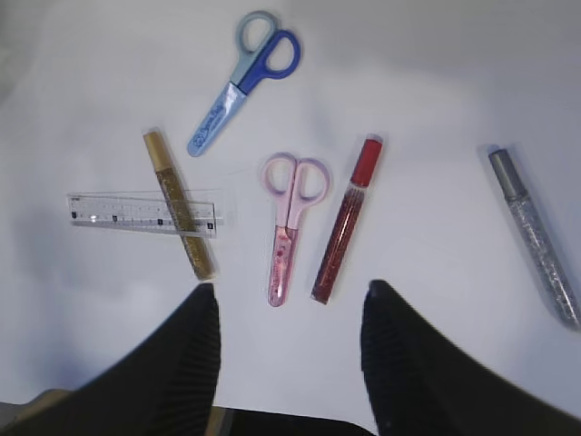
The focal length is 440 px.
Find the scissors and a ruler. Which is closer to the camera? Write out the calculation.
Scissors: at (252, 68), depth ≈ 33.0 cm
Ruler: at (120, 211), depth ≈ 39.9 cm
Comparison: 33.0 < 39.9
Answer: scissors
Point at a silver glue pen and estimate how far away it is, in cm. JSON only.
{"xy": [561, 299], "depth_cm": 28.6}
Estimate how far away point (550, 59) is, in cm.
27.4
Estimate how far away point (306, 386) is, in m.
0.373
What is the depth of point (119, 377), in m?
0.075
